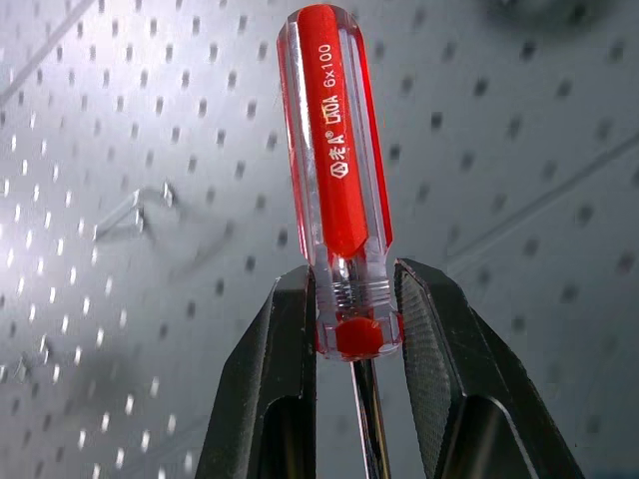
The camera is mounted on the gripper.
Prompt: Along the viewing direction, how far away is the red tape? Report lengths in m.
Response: Not in this picture.

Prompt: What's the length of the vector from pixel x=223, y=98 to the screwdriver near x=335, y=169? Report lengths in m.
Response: 0.168 meters.

